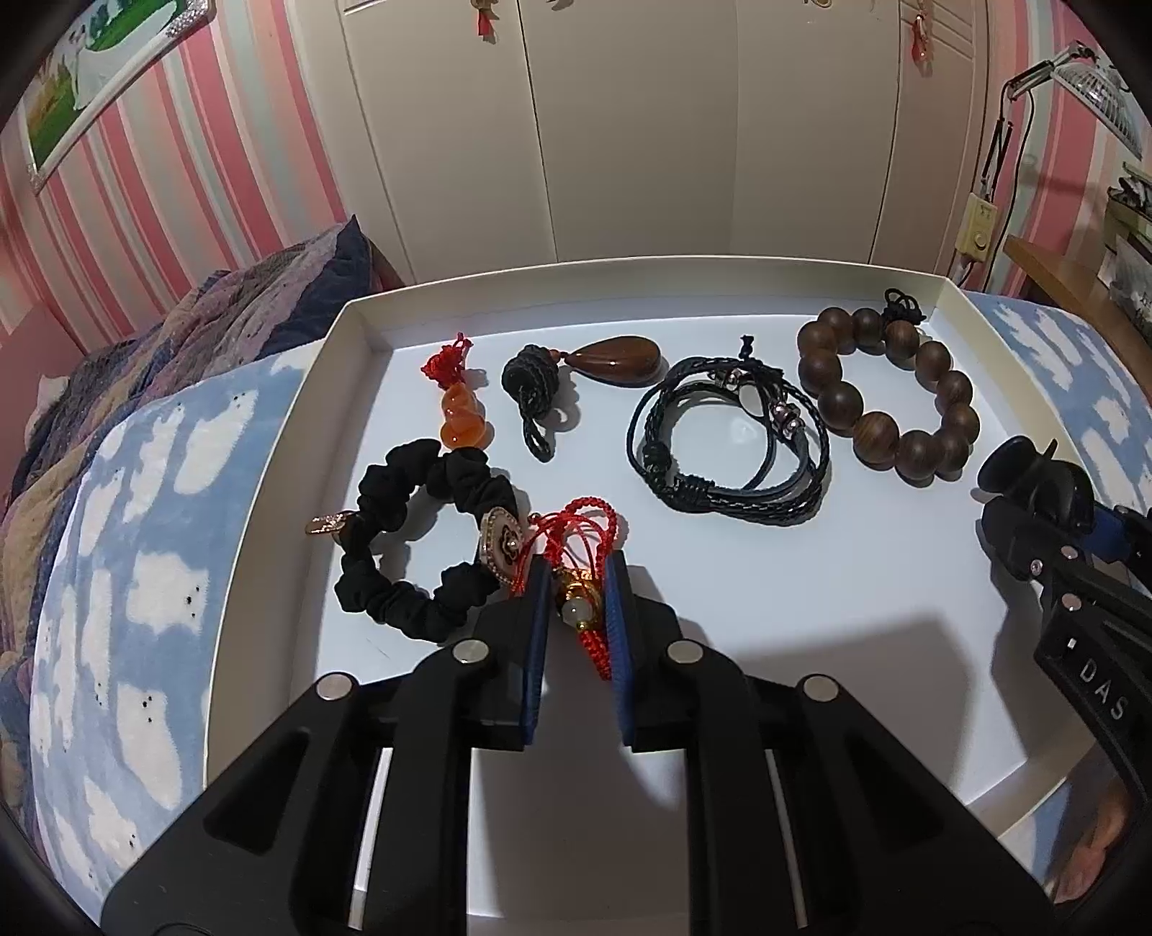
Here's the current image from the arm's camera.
If the black scrunchie and the brown teardrop pendant were lined up directly in front of the lens without changing how far each is from it, which would stay fully visible, the brown teardrop pendant or the black scrunchie?
A: the black scrunchie B: the brown teardrop pendant

A: the black scrunchie

Which should a helper touch first if told to work through the objects from right to left in this photo, the brown teardrop pendant or the black scrunchie?
A: the brown teardrop pendant B: the black scrunchie

A: the brown teardrop pendant

In a horizontally flipped copy of this image, which side of the brown teardrop pendant would the black scrunchie be on, right or left?
A: left B: right

B: right

Scanning the photo bottom row first and moving up, which gets encountered earlier, the black scrunchie or the orange gourd charm?
A: the orange gourd charm B: the black scrunchie

B: the black scrunchie

